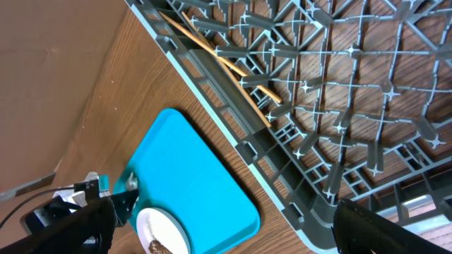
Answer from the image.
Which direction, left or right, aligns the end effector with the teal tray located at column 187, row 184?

Left

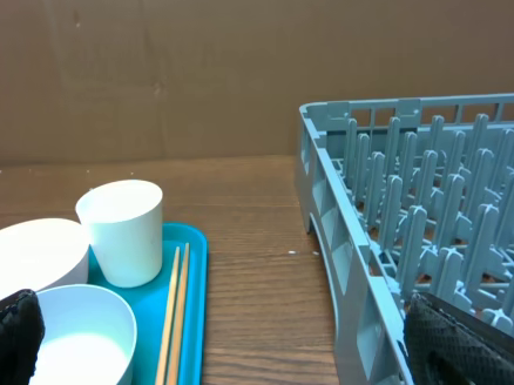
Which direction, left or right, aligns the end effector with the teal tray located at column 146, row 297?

Left

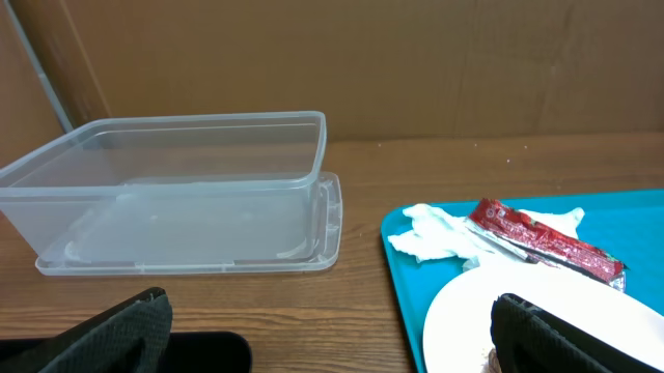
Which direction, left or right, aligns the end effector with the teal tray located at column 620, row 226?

Right

